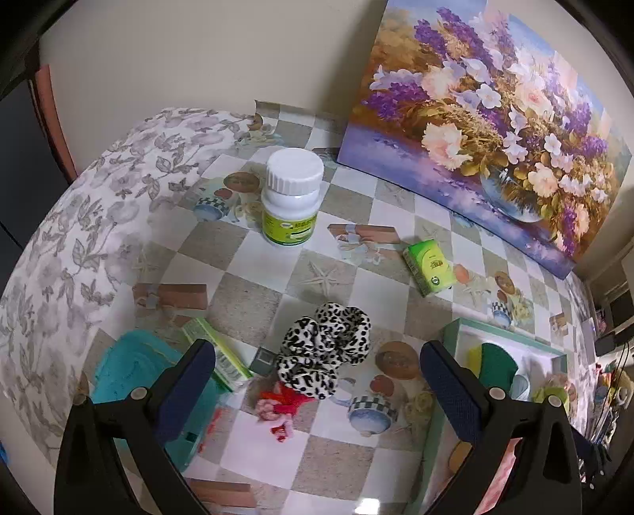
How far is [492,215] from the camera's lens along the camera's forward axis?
1.108 ft

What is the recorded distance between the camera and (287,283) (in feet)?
0.829

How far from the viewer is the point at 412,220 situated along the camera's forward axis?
32.9 cm

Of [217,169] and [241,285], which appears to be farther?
[217,169]

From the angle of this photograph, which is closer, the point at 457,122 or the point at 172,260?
the point at 172,260

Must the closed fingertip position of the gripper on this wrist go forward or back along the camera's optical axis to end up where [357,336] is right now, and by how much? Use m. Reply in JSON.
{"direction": "forward", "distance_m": 0.063}

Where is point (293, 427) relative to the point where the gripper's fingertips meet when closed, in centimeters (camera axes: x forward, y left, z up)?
(5.4, 2.0, -10.3)

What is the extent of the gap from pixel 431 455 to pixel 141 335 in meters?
0.264

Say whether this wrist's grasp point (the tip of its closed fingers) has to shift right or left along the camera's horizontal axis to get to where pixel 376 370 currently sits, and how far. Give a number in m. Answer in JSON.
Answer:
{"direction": "right", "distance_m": 0.060}

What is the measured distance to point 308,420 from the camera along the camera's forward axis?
0.190 metres

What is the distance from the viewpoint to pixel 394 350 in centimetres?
23.4

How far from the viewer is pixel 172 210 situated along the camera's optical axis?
0.275 meters

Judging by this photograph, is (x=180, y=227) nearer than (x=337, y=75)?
Yes

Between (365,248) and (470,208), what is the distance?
0.746 feet

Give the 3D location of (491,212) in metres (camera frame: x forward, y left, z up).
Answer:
(0.336, -0.307, 0.106)

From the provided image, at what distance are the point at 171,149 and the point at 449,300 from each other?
0.501m

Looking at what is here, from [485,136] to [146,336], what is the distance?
1.532ft

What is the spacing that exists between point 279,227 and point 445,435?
0.927 ft

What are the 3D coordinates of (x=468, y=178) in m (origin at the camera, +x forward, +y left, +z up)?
(0.315, -0.246, 0.152)

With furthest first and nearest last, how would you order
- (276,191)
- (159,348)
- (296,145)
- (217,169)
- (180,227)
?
(296,145)
(217,169)
(180,227)
(276,191)
(159,348)

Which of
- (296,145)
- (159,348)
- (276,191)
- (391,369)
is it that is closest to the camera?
(159,348)

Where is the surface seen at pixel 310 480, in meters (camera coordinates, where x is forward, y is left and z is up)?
(0.160, 0.005, -0.188)

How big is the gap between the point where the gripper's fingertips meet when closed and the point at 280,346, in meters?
0.090

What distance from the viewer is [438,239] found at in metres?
0.320

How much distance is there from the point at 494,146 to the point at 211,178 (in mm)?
437

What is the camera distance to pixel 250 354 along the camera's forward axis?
211mm

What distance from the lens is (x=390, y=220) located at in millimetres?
321
